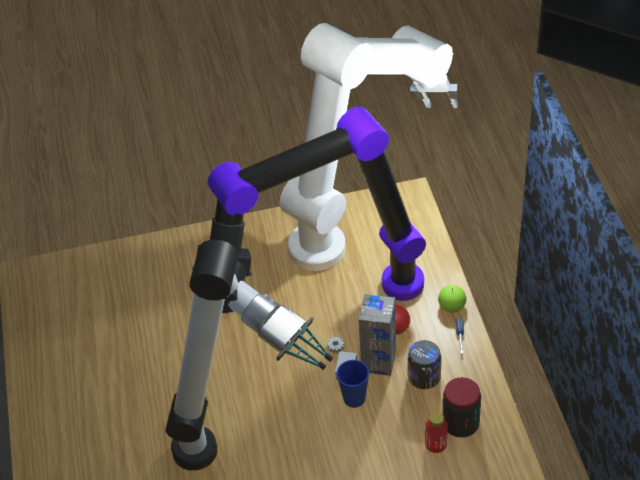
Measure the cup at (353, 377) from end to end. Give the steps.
Physical size ≈ 10.6 cm
Edges: (353, 360), (353, 407)
Apparent size = 407 − 360 = 47 px
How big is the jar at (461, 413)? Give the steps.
Physical size ≈ 13.7 cm
Edges: (461, 377), (461, 437)
Apparent size = 437 − 377 = 60 px
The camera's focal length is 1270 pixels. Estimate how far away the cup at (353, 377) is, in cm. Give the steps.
Depth = focal length × physical size / apparent size = 1270 × 10.6 / 47 = 286.4 cm
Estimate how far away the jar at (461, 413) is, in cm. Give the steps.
Depth = focal length × physical size / apparent size = 1270 × 13.7 / 60 = 290.0 cm
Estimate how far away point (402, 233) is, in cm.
288.4
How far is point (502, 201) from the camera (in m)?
4.08
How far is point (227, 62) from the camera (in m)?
4.61
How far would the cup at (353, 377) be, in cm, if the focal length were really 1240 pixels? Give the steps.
Depth = focal length × physical size / apparent size = 1240 × 10.6 / 47 = 279.7 cm
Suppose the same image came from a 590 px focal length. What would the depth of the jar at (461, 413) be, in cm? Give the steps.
Depth = focal length × physical size / apparent size = 590 × 13.7 / 60 = 134.7 cm
